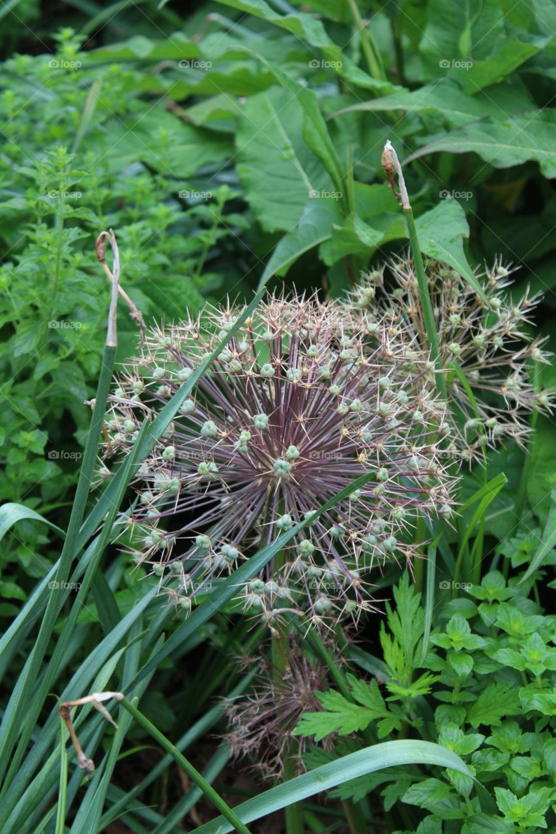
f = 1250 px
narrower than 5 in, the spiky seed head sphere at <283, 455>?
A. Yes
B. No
B. No

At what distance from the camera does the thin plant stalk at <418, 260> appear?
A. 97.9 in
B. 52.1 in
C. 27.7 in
C. 27.7 in

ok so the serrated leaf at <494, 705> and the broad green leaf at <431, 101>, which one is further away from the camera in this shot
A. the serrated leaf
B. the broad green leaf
B. the broad green leaf

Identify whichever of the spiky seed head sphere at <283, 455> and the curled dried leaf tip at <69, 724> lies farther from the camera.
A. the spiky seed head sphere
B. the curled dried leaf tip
A. the spiky seed head sphere

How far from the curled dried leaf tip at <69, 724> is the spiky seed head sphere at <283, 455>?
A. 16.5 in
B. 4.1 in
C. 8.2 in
C. 8.2 in

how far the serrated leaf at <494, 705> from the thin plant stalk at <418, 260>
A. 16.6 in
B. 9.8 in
B. 9.8 in

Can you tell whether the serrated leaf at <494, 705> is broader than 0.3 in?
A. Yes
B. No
A. Yes

